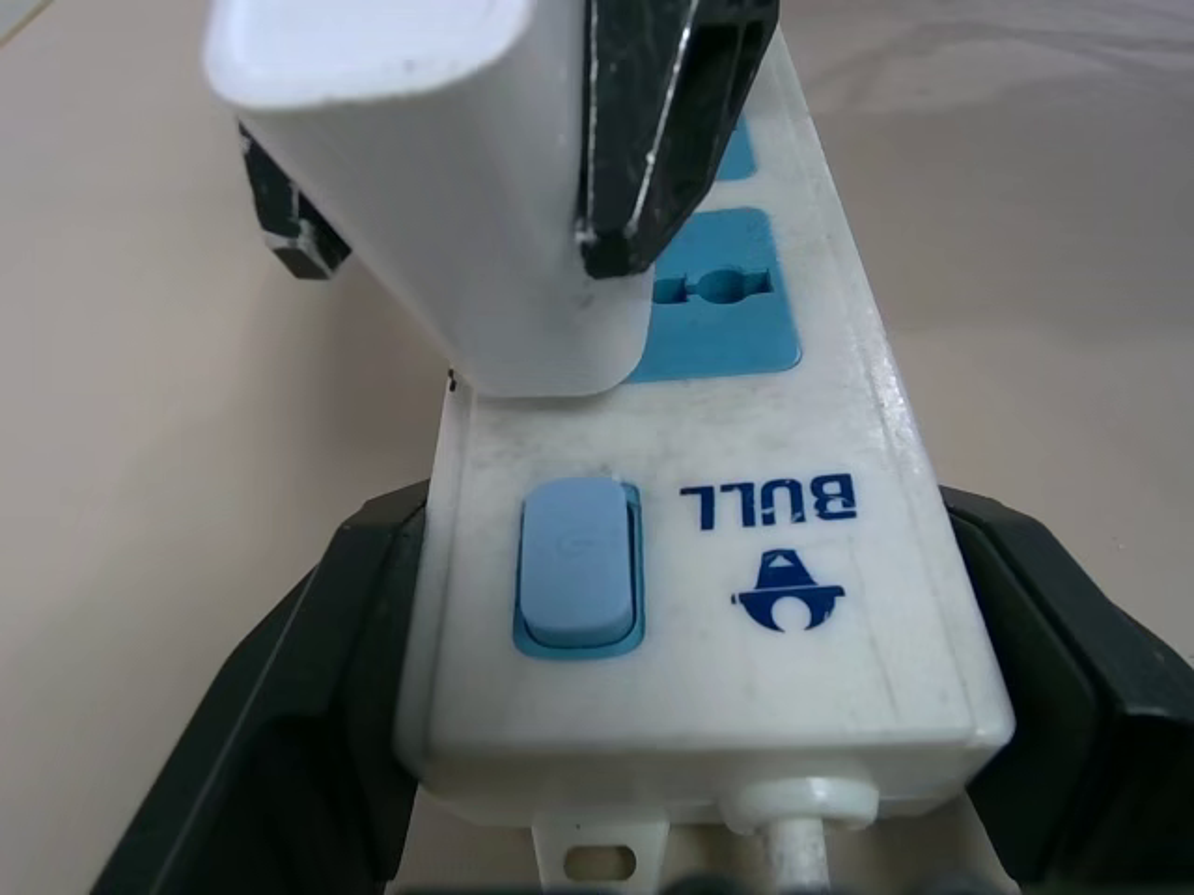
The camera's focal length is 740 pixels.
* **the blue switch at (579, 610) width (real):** 0.012 meters.
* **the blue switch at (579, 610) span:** 0.019 meters.
